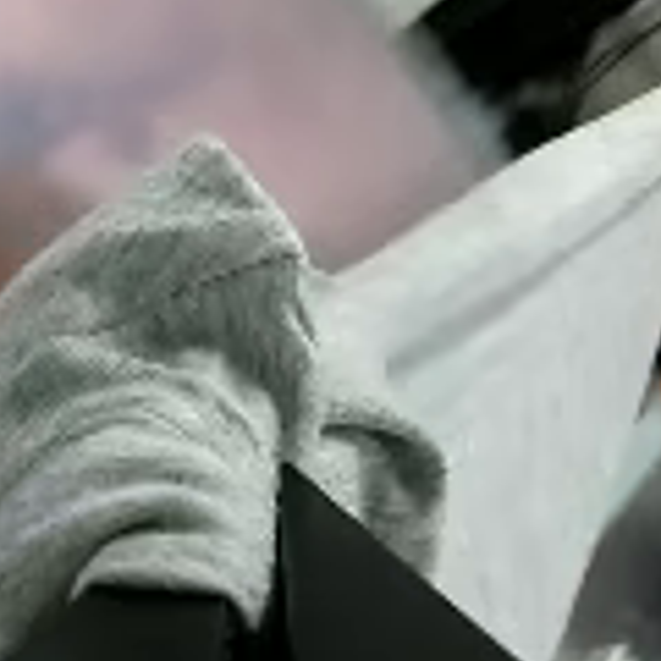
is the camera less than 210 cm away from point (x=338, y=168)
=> yes
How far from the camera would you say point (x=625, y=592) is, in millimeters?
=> 1043 mm
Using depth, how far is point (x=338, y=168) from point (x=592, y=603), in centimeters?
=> 38.0 cm
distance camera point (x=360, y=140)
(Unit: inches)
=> 42.1 in
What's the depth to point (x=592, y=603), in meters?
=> 1.001 m
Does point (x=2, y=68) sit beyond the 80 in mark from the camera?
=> no
